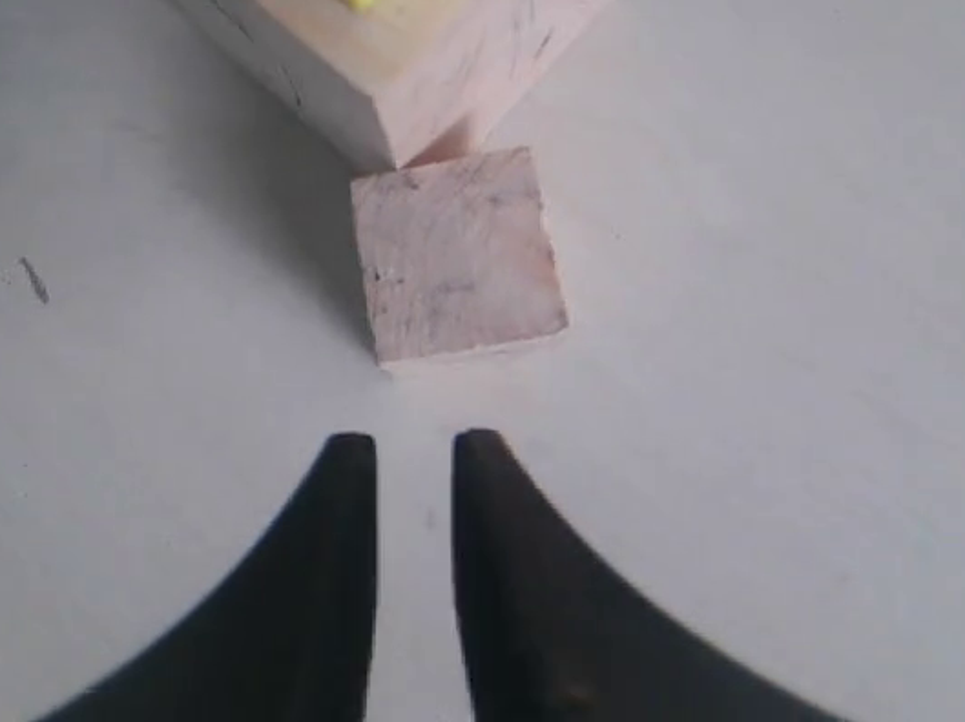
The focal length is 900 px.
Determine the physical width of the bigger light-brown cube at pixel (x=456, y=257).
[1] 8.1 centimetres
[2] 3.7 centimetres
2
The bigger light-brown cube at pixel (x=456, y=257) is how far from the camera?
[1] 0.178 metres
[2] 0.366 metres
1
